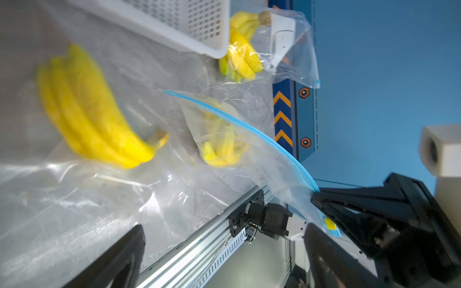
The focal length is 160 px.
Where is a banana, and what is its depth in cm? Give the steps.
Pixel: (93, 95)
Endpoints: (86, 118), (114, 99)
Apparent span = √((114 - 86)² + (118 - 99)²) = 34 px
True span ≈ 3.8 cm
Depth = focal length · true span / apparent span = 160 · 3.8 / 34 = 17.9 cm
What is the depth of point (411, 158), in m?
0.504
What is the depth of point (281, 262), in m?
0.805
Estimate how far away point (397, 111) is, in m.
0.508
